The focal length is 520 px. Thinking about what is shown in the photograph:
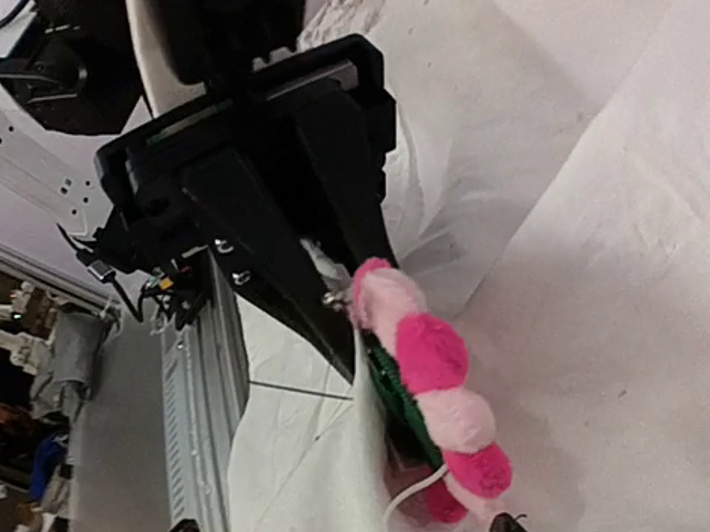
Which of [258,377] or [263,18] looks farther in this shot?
[258,377]

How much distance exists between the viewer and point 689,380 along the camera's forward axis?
13.6cm

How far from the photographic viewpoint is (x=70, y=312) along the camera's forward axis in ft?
2.85

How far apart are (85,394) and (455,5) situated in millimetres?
825

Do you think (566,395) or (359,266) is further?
(566,395)

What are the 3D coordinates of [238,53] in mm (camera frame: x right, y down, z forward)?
(-28, -51, 115)

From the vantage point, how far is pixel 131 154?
0.14 m

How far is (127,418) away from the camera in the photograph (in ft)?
1.98

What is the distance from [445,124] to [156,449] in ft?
1.41

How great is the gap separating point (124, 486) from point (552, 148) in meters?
0.57

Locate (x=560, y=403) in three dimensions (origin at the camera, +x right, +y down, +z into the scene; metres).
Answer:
(0.071, 0.047, 0.165)

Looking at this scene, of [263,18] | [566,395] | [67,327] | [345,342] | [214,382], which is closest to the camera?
[263,18]

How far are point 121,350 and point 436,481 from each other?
761 mm

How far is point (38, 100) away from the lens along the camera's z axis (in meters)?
0.22

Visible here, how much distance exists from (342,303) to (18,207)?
2.590ft

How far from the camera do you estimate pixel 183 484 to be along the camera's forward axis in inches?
16.31

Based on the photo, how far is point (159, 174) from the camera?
0.14 metres

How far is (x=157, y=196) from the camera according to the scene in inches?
5.63

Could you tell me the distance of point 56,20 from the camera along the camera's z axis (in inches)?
7.05

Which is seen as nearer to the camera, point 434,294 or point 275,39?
point 275,39

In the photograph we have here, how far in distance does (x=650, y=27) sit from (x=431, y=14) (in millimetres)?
218

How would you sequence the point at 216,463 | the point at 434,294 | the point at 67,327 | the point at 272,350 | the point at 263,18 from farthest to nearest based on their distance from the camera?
the point at 67,327 → the point at 216,463 → the point at 272,350 → the point at 434,294 → the point at 263,18

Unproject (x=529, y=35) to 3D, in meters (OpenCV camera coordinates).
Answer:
(0.107, -0.140, 0.280)
